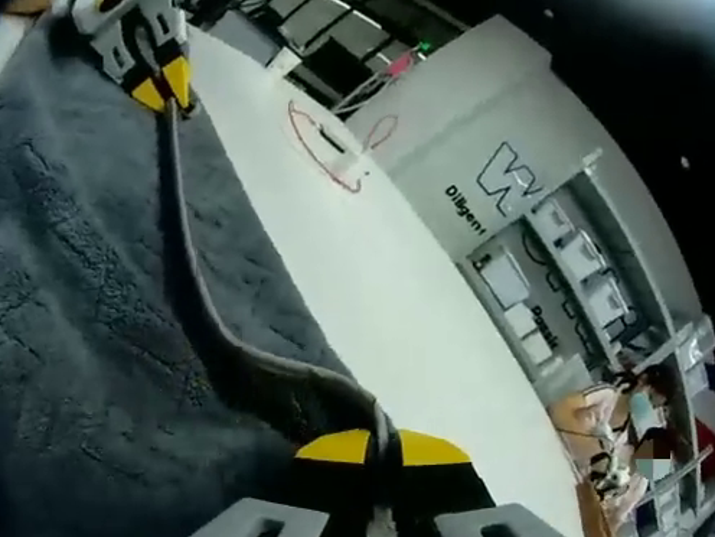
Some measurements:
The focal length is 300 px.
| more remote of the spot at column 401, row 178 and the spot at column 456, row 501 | The spot at column 401, row 178 |
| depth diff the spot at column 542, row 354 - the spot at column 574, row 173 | 0.38 m |
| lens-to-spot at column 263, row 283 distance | 0.18 m |
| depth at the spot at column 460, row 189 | 2.50 m |
